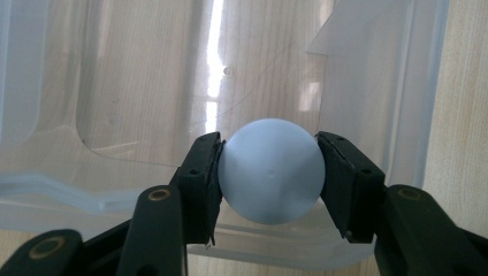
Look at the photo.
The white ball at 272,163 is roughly 0.04 m across.
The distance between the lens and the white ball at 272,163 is 0.08 m.
